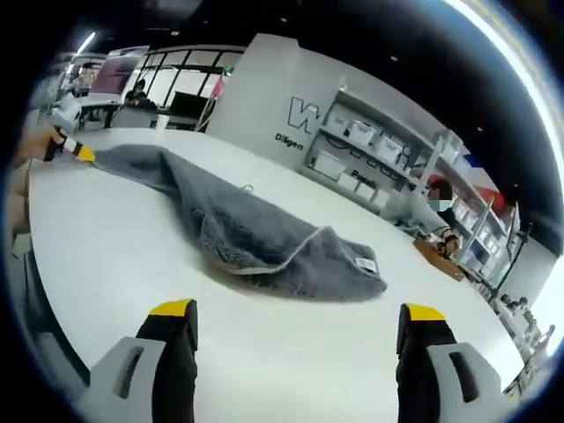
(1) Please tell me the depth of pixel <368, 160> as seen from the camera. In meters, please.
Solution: 2.545 m
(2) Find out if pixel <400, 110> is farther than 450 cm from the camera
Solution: nope
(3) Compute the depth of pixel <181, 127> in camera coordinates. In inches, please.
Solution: 91.0 in
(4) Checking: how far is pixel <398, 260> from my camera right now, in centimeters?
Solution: 52.0 cm
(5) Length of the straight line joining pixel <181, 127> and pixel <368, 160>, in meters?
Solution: 2.964 m
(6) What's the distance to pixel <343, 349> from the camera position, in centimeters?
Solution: 16.3 cm
